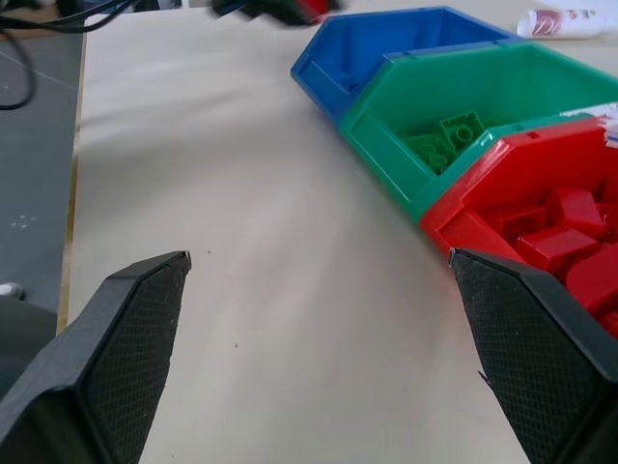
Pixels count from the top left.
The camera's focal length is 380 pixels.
If I'm looking through this camera, how far away is the point at (273, 333) (inches)? 8.3
If I'm looking through this camera, how far away is the point at (325, 329) (inches)? 8.4
If I'm looking through this camera, how far away is the point at (222, 246) (inches)? 10.1
If I'm looking through this camera, how far away is the point at (563, 278) (inches)? 7.5
